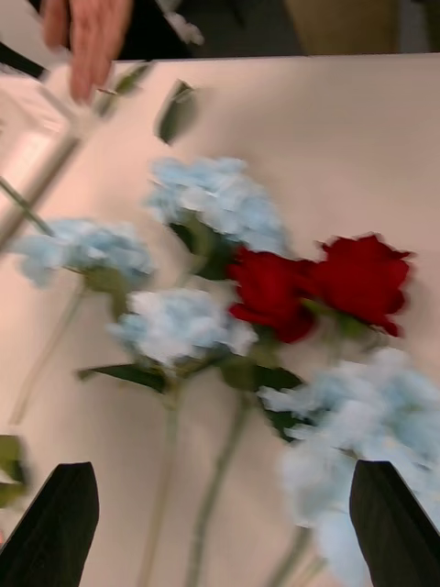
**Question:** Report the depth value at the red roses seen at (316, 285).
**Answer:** approximately 28.1cm

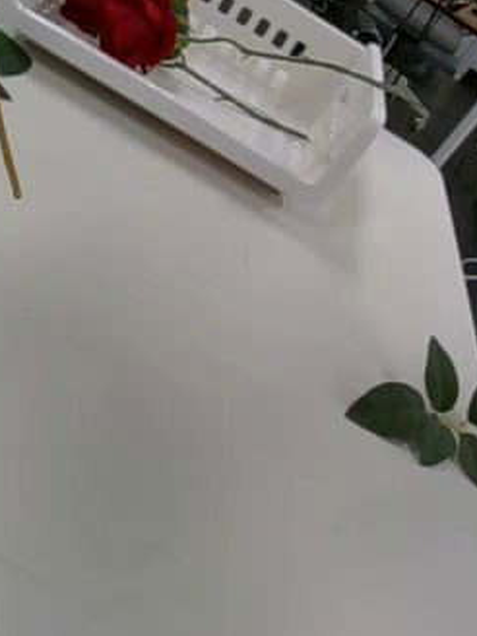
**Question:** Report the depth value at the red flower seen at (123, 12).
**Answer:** approximately 72.7cm

